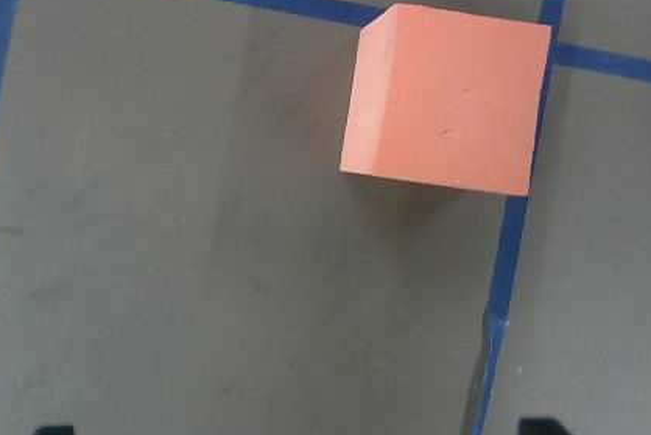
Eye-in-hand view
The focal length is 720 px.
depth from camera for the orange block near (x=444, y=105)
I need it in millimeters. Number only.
259

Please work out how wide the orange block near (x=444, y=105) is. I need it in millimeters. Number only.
73

